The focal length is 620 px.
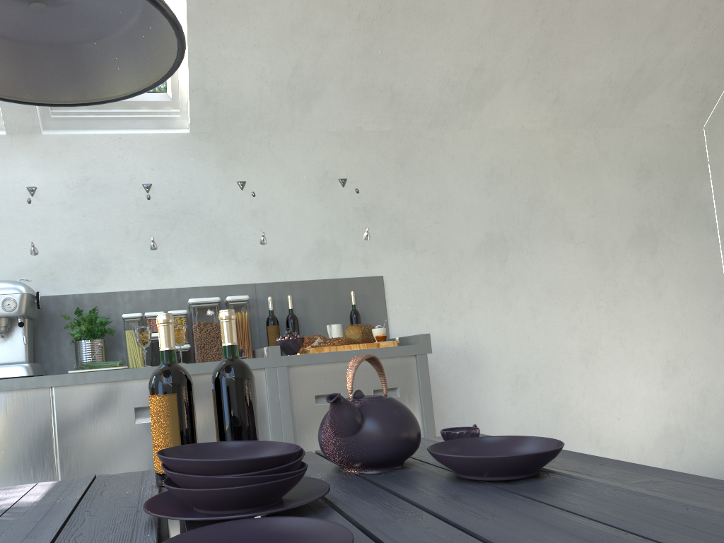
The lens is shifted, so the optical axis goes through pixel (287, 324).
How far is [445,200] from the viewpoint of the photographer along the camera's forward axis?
378cm

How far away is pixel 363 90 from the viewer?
3539mm

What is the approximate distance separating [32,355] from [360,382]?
1.65m

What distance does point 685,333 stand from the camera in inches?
159

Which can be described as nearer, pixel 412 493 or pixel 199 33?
pixel 412 493

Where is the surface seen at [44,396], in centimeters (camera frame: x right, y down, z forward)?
(-107, 32, 273)

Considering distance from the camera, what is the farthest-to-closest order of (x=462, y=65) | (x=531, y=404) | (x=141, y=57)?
1. (x=531, y=404)
2. (x=462, y=65)
3. (x=141, y=57)

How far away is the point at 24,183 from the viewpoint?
3312 mm

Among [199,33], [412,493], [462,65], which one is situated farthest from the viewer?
[462,65]

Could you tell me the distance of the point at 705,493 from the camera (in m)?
0.84

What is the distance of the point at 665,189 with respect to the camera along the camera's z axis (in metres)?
4.10

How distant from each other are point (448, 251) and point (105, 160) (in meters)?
2.06

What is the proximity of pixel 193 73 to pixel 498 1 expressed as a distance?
5.58ft

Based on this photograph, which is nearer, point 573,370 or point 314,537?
point 314,537

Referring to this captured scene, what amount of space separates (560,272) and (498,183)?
680 mm

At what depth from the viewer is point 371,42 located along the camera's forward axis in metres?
3.36

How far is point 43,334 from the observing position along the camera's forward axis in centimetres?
326

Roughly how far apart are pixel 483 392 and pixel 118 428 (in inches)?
85.3

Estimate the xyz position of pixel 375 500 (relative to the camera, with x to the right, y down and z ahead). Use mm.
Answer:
(136, 275, 962)

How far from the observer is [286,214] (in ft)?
11.7

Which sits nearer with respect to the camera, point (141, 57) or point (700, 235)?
point (141, 57)

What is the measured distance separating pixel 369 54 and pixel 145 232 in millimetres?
1588

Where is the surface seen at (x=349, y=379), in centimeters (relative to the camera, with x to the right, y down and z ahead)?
(13, 11, 122)
